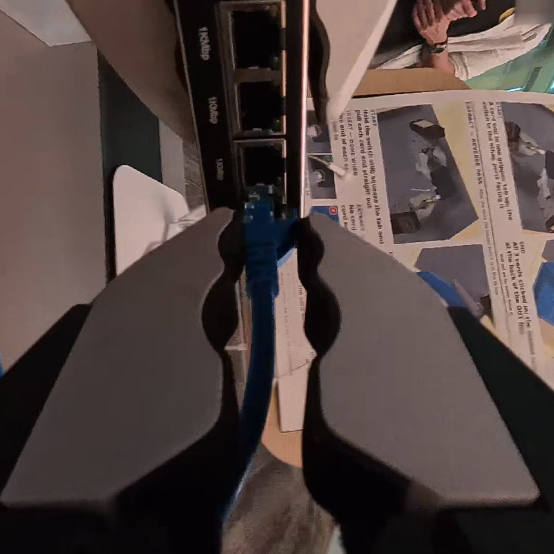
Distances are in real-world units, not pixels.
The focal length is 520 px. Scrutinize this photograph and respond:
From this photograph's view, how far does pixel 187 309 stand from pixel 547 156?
0.489m

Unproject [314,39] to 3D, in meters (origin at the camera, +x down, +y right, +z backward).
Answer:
(-0.064, 0.010, -0.133)

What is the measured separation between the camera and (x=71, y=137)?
1.403ft

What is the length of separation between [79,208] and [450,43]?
1.365 m

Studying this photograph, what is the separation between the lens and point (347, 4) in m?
0.122

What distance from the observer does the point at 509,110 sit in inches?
18.76

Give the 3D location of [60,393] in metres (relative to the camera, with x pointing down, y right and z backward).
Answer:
(0.017, -0.033, -0.079)

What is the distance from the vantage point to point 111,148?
19.25 inches

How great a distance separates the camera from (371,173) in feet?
1.499

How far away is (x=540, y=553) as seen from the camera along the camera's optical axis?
61 millimetres

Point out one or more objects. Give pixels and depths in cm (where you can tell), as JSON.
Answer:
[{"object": "blue ethernet cord", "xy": [260, 311]}, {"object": "switch", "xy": [197, 57], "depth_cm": 10.9}, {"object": "printed instruction sheet", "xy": [497, 231], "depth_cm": 46.0}]

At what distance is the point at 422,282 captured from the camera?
0.102 metres

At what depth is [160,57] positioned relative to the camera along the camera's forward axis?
0.128m
